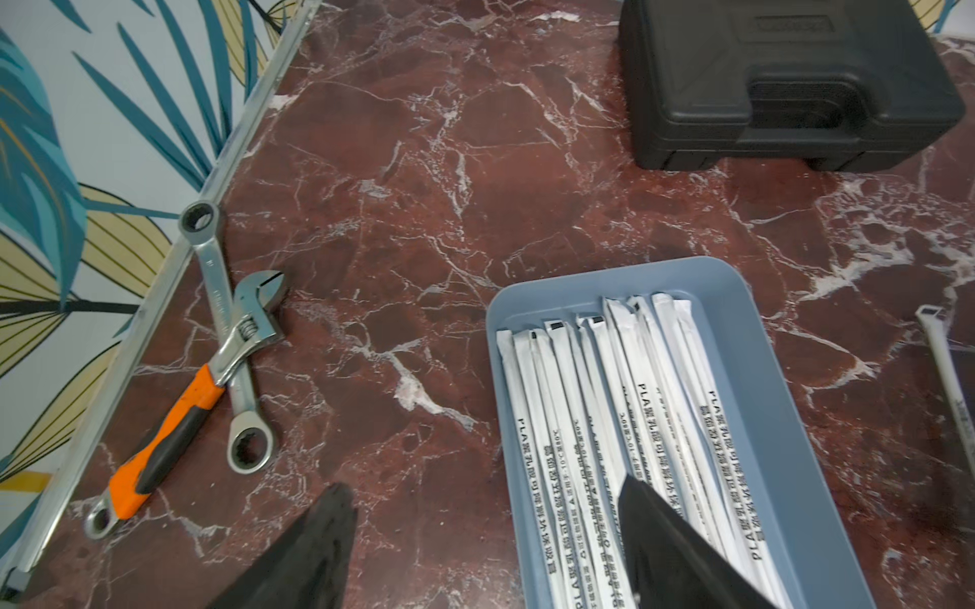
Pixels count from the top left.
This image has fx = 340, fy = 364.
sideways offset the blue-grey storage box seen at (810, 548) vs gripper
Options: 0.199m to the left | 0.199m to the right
0.199m to the right
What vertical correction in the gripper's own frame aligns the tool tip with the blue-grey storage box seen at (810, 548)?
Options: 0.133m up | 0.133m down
0.133m down
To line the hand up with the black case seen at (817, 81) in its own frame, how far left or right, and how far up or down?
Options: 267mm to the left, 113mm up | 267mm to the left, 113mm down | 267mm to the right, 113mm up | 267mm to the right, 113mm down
267mm to the right, 113mm up
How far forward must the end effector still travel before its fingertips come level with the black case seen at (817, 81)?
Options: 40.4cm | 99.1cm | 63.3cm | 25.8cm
25.8cm
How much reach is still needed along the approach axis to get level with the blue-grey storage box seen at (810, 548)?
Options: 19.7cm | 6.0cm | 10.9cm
6.0cm
